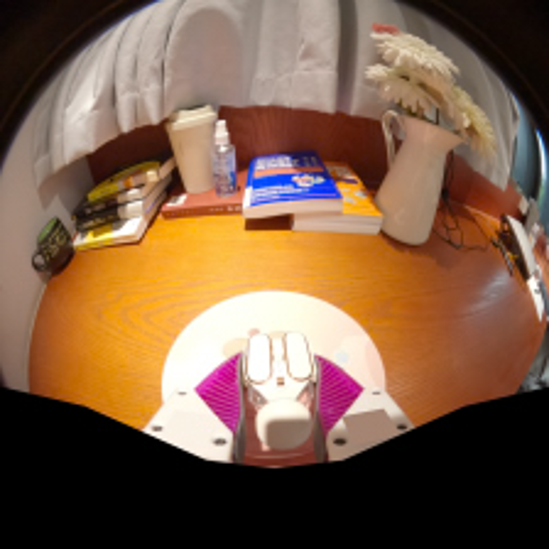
**Which is closer to the camera if you compare point [194, 378] and point [302, 204]? Reply in plain English.**
Between point [194, 378] and point [302, 204], the lens is nearest to point [194, 378].

**How much distance lies between point [270, 104] and point [302, 204], point to point? Measure in cm. Reply in plain English.**
A straight line from point [270, 104] to point [302, 204] would be 23.2 cm long.

**Distance of point [297, 329] from the lens? Measure in cm. Reply in plain English.**
The camera is separated from point [297, 329] by 22.2 cm.

**In this image, which is closer: point [123, 136] or point [197, 113]? Reply in plain English.**
The nearer to the camera, of point [123, 136] and point [197, 113], is point [197, 113].

**Between point [175, 312] and point [270, 104], which is at greater depth? Reply in plain English.**
Between point [175, 312] and point [270, 104], the one lying at greater depth is point [270, 104].

